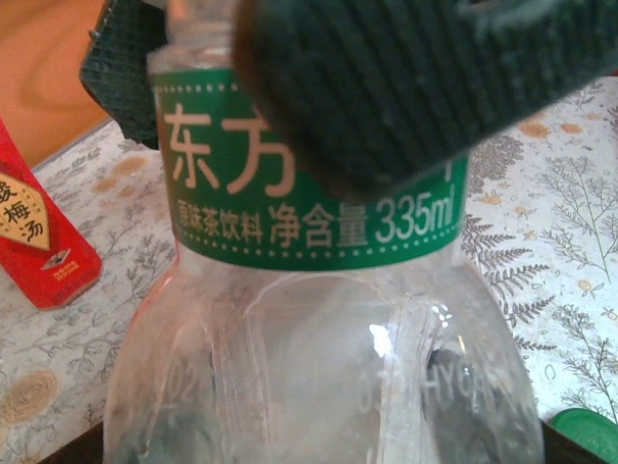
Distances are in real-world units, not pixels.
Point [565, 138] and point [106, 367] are forty-nine centimetres apart.
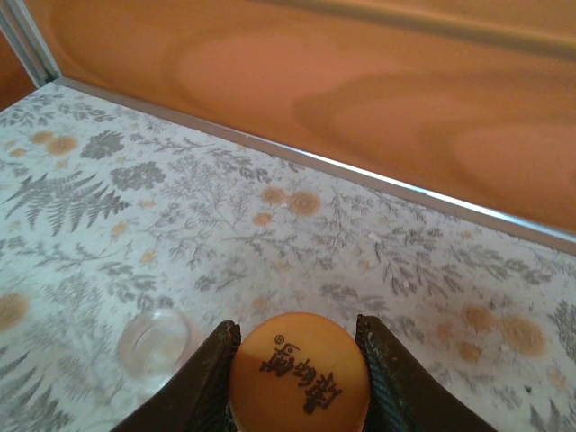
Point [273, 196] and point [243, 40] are twenty centimetres apart.
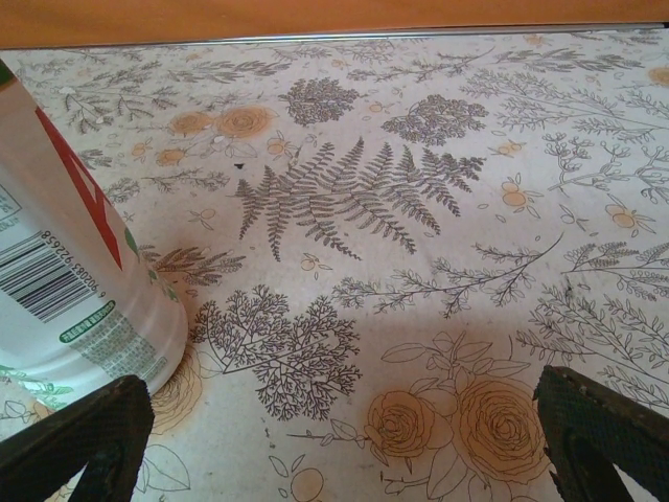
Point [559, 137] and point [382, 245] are fifteen centimetres apart.
